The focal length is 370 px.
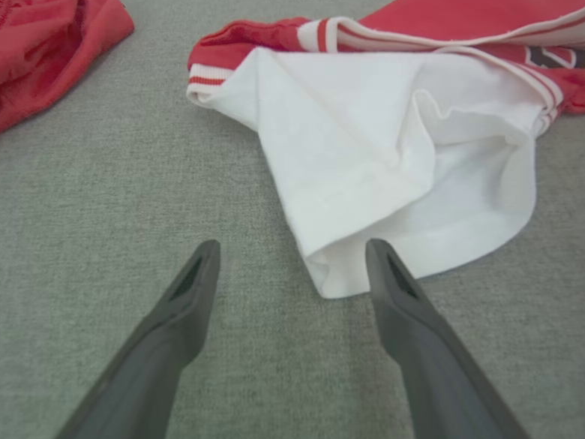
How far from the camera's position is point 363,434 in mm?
93

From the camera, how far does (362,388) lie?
0.098m

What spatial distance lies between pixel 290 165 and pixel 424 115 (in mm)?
52

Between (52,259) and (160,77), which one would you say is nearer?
(52,259)

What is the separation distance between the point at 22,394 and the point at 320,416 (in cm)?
8.5

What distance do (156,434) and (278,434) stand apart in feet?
0.120

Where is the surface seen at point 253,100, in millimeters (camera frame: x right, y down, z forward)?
(-15, -45, 136)

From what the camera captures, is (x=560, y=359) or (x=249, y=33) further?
(x=249, y=33)

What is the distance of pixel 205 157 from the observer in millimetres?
148

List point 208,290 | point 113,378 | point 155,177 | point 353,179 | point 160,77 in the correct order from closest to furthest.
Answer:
point 113,378
point 208,290
point 353,179
point 155,177
point 160,77

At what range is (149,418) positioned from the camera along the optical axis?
0.211 feet

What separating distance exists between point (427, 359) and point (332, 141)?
0.074 m

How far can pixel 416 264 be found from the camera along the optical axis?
11.7cm

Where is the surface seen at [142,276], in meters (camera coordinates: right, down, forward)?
(-0.049, 0.019, 0.120)

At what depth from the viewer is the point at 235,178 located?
14.1cm

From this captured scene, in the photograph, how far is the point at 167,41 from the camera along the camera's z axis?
0.212m

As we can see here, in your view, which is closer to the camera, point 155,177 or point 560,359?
point 560,359

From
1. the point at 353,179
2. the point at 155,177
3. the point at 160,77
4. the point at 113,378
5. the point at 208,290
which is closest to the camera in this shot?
the point at 113,378

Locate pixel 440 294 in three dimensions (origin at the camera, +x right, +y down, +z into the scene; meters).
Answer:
(0.046, 0.023, 0.114)

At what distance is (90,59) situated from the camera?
0.627ft

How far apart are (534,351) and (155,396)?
0.327 ft

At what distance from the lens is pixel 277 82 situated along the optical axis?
0.132 m
